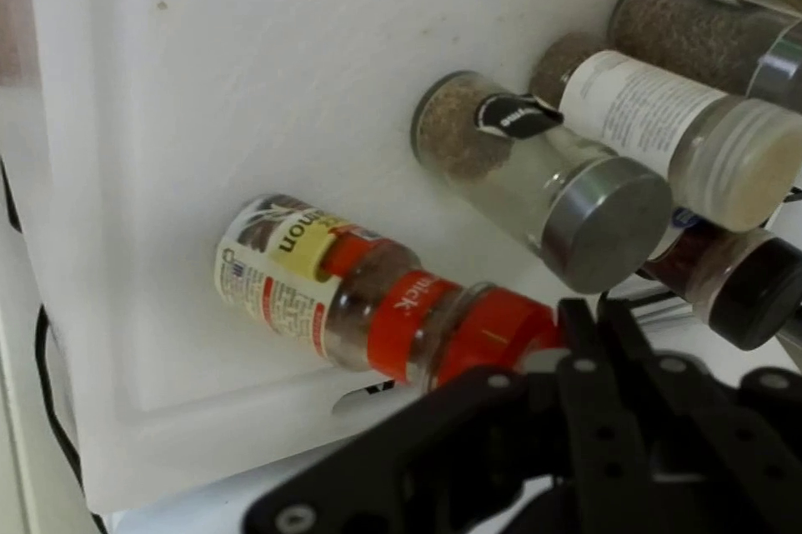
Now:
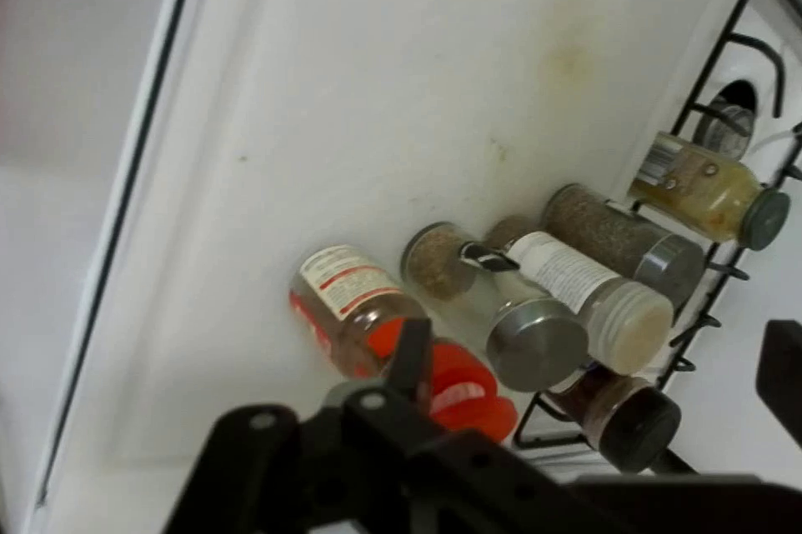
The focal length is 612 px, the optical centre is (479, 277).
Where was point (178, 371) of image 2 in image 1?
[172, 304]
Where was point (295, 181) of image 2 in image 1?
[246, 29]
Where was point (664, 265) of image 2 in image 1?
[793, 68]
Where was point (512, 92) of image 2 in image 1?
out of view
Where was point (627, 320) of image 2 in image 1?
[746, 157]
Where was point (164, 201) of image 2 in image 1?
[66, 88]
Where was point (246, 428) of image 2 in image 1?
on the gripper
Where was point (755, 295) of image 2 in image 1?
out of view
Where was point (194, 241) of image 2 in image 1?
[131, 138]
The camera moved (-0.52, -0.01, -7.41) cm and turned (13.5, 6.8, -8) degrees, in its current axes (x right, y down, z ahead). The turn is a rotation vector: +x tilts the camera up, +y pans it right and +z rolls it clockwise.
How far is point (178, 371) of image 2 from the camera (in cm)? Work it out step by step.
In image 1: (172, 304)
Lens distortion: small
With the camera's turn undone = (172, 304) rotated by (-13.5, -6.8, 8) degrees = (51, 406)
Shift in x = 51 - 178 = -127 px
Pixels from centre = 51 - 479 = -428 px
Depth = (focal length * move right - pixels from centre * move ahead) / shift = (612 * (-0.52) - (-428) * (-7.41)) / (-127) = (-318.24 - 3171.48) / (-127) = -3489.72 / (-127) = 27.5 cm
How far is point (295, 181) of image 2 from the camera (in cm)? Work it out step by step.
In image 1: (246, 29)
Lens distortion: small
With the camera's turn undone = (246, 29) rotated by (-13.5, -6.8, 8) degrees = (206, 143)
Shift in x = 206 - 295 = -89 px
Pixels from centre = 206 - 479 = -273 px
Depth = (focal length * move right - pixels from centre * move ahead) / shift = (612 * (-0.52) - (-273) * (-7.41)) / (-89) = (-318.24 - 2022.93) / (-89) = -2341.17 / (-89) = 26.3 cm
